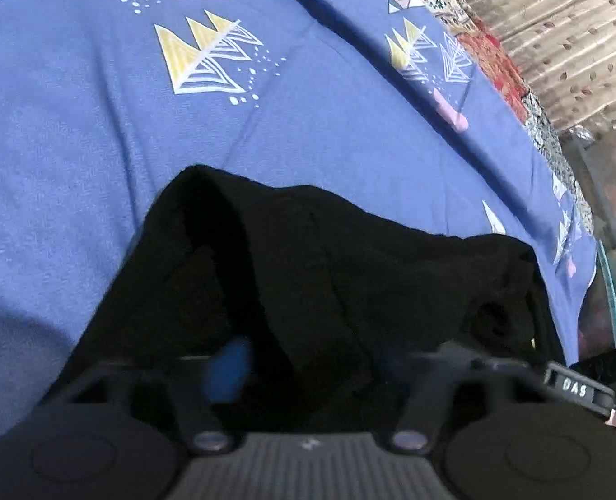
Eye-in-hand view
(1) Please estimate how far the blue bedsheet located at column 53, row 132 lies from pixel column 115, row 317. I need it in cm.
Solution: 10.7 cm
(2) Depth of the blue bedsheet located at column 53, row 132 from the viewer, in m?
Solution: 0.135 m
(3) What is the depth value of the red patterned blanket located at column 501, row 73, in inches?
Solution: 21.9 in
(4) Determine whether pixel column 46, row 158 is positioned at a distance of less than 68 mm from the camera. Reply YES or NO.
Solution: NO
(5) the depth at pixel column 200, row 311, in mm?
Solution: 154 mm
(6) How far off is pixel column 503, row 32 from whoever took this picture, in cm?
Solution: 89.7 cm
